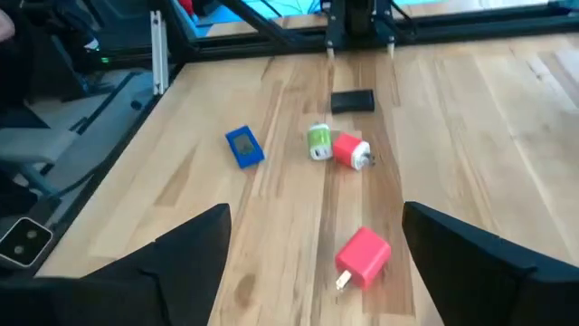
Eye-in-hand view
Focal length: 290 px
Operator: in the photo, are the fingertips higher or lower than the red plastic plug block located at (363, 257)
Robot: higher
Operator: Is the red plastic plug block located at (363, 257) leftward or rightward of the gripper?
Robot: right
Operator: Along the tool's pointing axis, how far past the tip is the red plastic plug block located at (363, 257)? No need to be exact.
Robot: 107 millimetres
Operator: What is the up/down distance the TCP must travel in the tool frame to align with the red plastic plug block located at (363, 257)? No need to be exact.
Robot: 106 millimetres down
